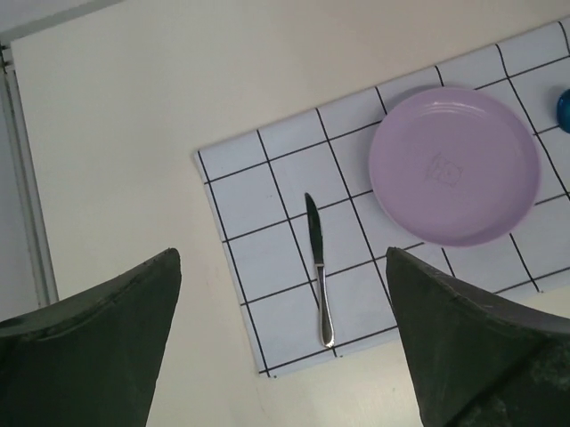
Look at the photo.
The side-to-side move that centers the gripper on the knife at (320, 268) is 0.043 m to the right.
The fingertips would come level with the knife at (320, 268) after a forward move of 0.141 m.
